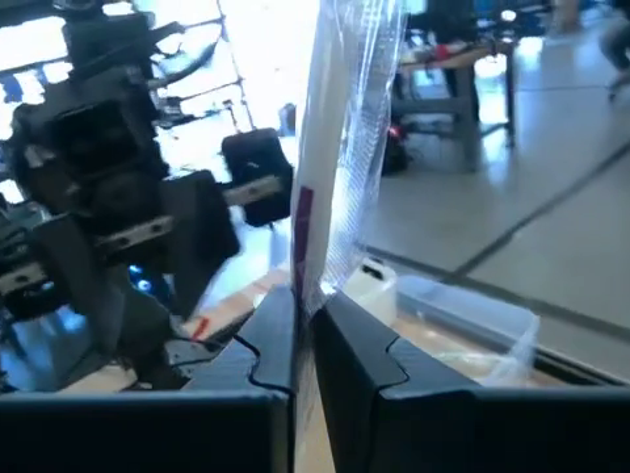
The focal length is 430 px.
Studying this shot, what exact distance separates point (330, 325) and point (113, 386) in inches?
27.93

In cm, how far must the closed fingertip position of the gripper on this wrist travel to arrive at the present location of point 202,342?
63.0

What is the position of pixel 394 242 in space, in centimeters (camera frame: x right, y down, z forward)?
(47.3, 3.5, 266.0)

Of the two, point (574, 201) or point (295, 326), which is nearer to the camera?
point (295, 326)

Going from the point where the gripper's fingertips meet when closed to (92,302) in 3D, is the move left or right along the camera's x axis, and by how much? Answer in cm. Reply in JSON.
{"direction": "left", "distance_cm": 10.8}

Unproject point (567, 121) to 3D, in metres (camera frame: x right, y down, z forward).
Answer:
(2.109, -0.967, 3.786)

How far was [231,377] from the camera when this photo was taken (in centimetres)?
6.1

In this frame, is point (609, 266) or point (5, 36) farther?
point (5, 36)

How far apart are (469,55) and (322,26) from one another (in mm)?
3376

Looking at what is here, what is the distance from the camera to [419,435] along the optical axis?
5.1cm

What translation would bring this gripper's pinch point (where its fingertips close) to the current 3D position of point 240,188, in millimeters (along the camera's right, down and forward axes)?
(-42, -45, 128)

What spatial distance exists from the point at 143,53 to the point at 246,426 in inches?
11.03

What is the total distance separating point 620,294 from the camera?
6.121 ft

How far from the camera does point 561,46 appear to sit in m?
4.030

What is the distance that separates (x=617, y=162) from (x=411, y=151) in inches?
55.30

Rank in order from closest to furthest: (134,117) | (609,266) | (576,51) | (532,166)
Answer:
1. (134,117)
2. (609,266)
3. (532,166)
4. (576,51)

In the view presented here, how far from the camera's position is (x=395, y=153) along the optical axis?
3.660 meters

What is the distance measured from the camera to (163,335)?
0.592 m

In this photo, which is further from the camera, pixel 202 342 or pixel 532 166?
pixel 532 166

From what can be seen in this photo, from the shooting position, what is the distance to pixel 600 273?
2.007 meters

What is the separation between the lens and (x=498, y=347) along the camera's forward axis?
577 millimetres

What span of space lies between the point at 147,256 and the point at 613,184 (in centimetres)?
309.5

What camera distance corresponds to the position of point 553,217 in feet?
8.290

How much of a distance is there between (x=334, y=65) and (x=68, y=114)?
7.12 inches

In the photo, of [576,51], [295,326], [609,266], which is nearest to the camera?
[295,326]

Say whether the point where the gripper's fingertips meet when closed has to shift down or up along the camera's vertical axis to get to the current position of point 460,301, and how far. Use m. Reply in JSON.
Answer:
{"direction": "down", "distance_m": 0.073}

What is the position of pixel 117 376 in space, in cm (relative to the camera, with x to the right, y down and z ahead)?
(-33.4, 23.6, 69.1)
